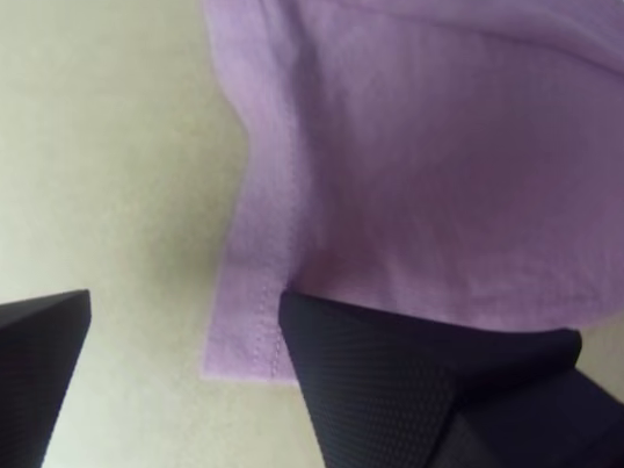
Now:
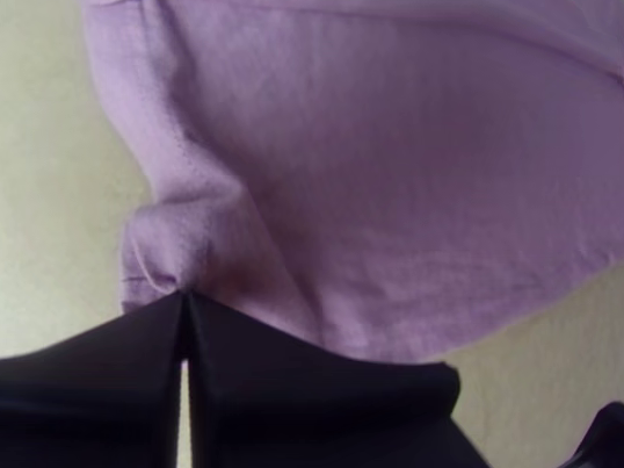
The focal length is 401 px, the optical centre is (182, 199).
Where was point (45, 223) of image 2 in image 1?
[163, 193]
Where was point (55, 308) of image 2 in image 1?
[166, 276]
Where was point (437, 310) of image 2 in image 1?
[510, 310]
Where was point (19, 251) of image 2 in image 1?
[133, 218]
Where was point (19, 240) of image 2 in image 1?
[134, 208]
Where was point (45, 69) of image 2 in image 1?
[167, 46]
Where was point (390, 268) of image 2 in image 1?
[474, 265]
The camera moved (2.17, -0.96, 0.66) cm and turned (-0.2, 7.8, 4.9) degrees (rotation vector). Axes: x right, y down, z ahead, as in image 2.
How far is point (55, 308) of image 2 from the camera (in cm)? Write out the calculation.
Same point in image 1: (166, 276)
Lens distortion: too large to triangulate
Estimated depth ≈ 12.9 cm
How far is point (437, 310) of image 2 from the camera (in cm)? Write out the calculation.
Same point in image 1: (510, 310)
Lens distortion: too large to triangulate
Estimated depth ≈ 13.8 cm
